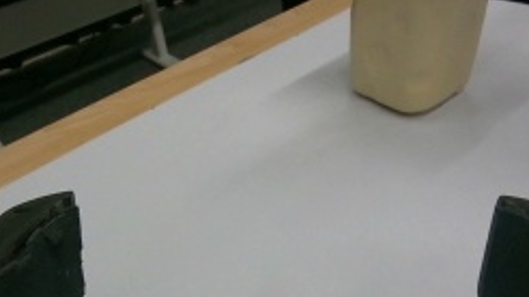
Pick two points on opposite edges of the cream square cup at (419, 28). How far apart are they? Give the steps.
Actual size ≈ 9.9 cm
Endpoints: (351, 25), (480, 31)
Apparent size = √((480 − 351)² + (31 − 25)²) = 129 px
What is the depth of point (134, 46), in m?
2.101
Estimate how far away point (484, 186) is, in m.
0.322
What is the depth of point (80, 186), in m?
0.374
